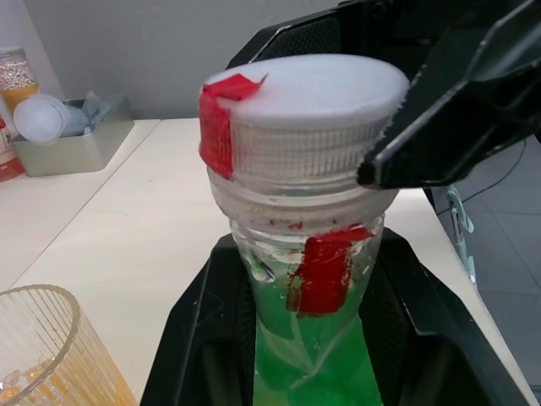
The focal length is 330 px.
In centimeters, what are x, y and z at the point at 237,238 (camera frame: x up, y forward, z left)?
(-0.7, 6.4, 0.6)

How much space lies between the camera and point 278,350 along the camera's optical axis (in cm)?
7.7

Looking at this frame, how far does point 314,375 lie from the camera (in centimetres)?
7.9

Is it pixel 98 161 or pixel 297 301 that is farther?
pixel 98 161

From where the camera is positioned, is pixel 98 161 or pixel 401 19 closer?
pixel 401 19

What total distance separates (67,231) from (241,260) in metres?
0.359

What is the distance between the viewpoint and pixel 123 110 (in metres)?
0.567

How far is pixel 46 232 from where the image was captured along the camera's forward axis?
1.177 ft

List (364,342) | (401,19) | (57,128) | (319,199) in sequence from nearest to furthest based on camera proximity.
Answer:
1. (319,199)
2. (364,342)
3. (401,19)
4. (57,128)

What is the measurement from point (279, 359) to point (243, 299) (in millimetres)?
26

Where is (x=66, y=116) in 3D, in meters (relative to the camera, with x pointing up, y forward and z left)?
(0.112, 0.430, 0.263)

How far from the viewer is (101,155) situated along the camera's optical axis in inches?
18.17

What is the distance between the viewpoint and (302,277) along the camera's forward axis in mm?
60

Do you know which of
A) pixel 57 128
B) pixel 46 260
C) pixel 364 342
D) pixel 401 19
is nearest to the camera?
pixel 364 342

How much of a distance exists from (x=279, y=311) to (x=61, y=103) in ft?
1.569

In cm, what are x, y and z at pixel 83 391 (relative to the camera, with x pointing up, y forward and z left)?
(-8.1, 14.0, 7.9)

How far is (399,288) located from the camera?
0.060 metres

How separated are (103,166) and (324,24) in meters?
0.449

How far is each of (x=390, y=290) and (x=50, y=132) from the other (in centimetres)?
47.5

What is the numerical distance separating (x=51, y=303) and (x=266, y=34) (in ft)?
0.514

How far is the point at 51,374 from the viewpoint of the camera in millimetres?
123

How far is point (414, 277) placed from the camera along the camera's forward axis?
0.063 m
